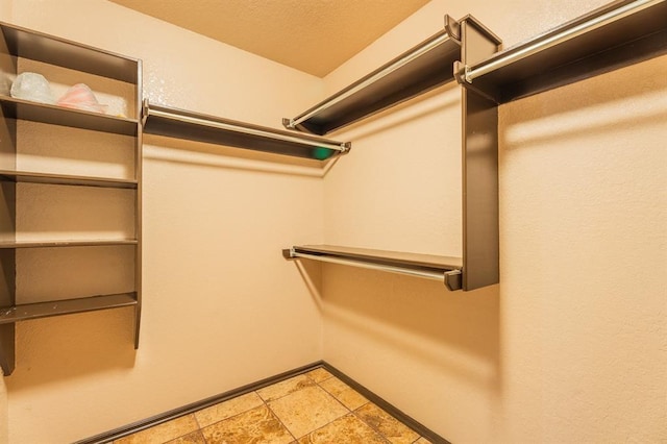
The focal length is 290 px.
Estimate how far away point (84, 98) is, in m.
1.25
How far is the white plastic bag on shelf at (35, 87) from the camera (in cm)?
117.3
